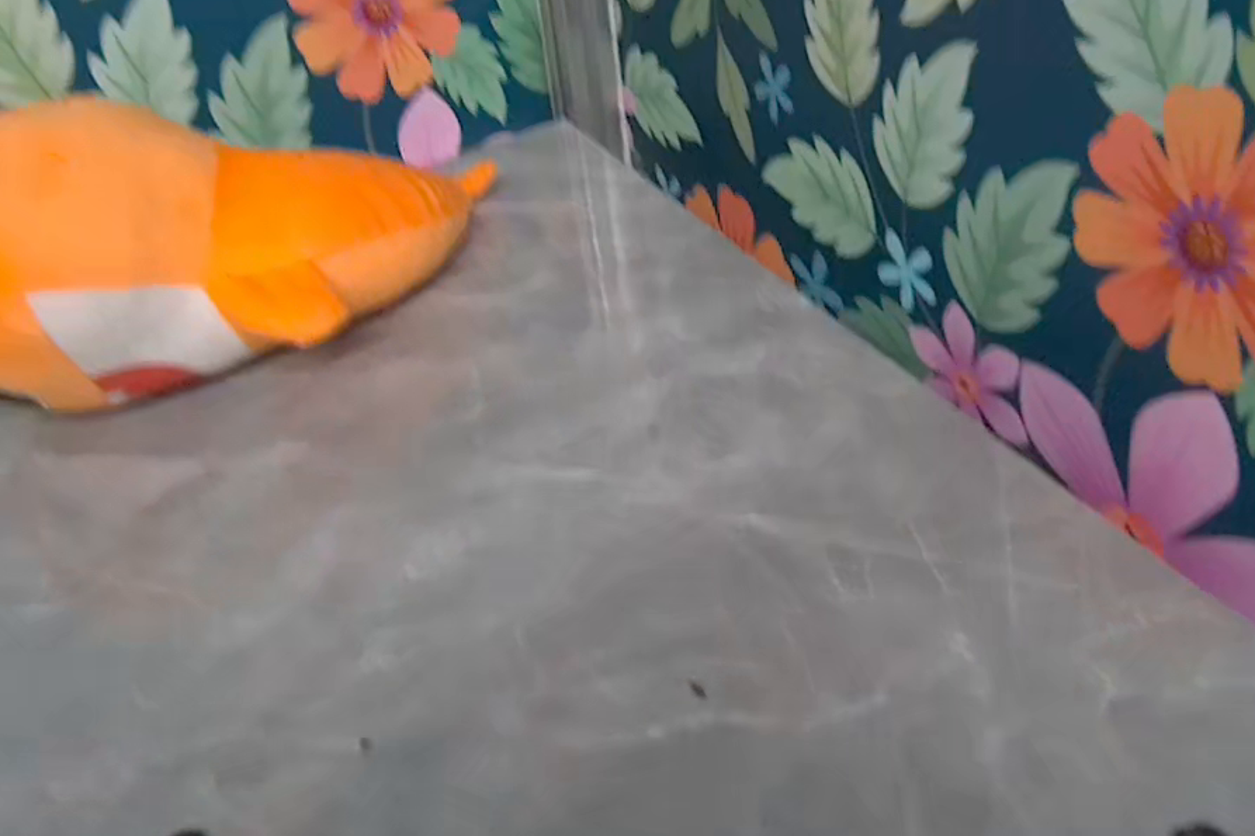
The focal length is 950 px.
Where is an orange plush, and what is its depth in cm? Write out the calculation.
Position in the image: (135, 257)
Opposite edges: (151, 398), (195, 131)
Span in pixels = √((195 - 151)² + (398 - 131)²) = 271 px
True span ≈ 9.0 cm
Distance = focal length · true span / span in pixels = 950 · 9.0 / 271 = 31.5 cm
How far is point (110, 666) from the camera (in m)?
0.269
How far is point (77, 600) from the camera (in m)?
0.288
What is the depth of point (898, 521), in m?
0.301
